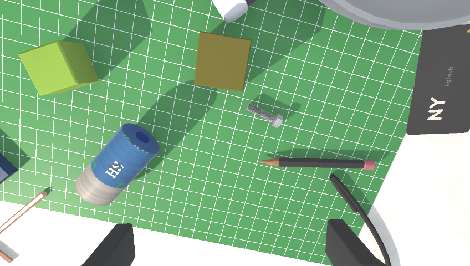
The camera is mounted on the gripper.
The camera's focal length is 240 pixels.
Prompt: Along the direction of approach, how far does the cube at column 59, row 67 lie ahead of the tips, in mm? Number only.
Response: 67

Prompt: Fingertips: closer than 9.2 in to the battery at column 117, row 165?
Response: Yes

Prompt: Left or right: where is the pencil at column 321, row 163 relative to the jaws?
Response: right

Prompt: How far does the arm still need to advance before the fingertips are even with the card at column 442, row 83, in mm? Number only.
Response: 94

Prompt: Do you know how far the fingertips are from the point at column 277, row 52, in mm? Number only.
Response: 138

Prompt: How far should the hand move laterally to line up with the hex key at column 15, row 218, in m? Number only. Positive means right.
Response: -0.194

